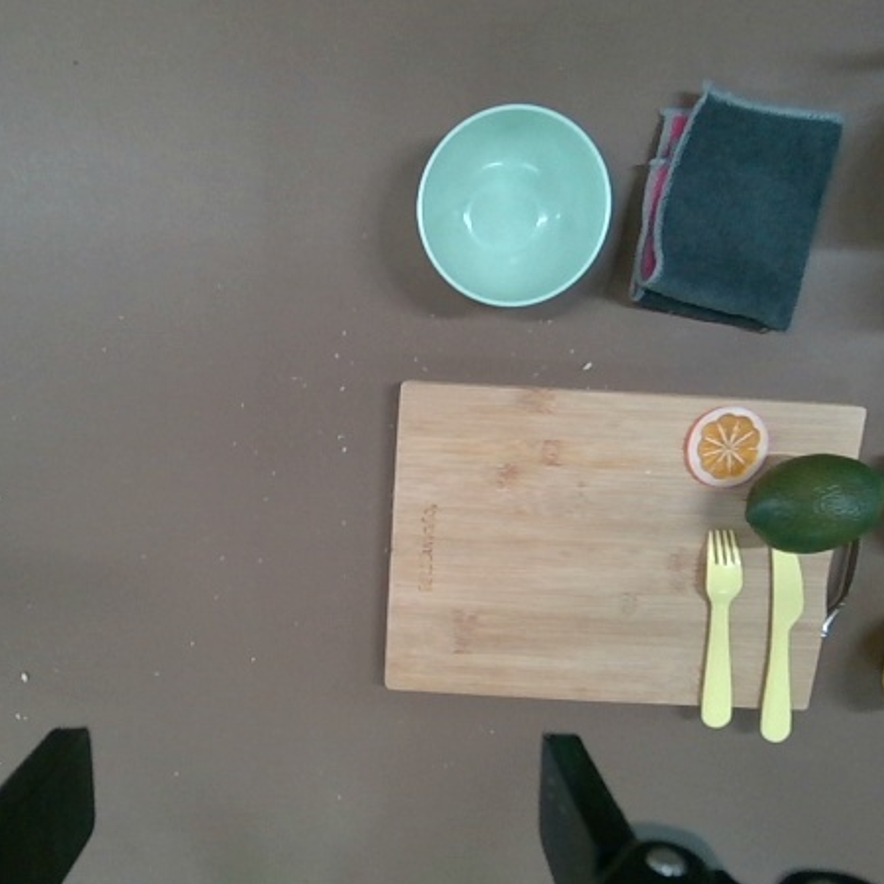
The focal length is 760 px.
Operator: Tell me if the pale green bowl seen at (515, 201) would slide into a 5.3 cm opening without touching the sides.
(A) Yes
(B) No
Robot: B
